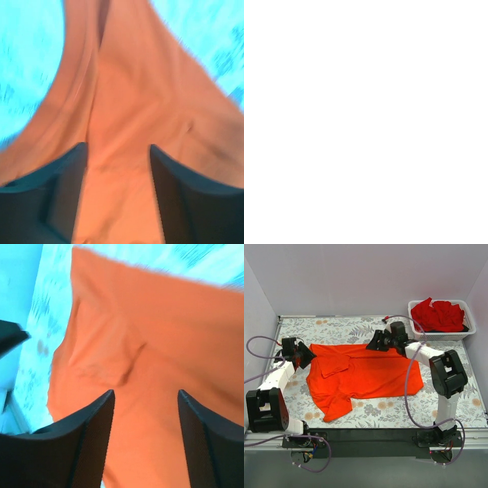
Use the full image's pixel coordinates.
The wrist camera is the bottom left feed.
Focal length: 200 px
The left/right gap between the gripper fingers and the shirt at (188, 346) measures 5 cm to the right.
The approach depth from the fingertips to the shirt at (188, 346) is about 9 cm.
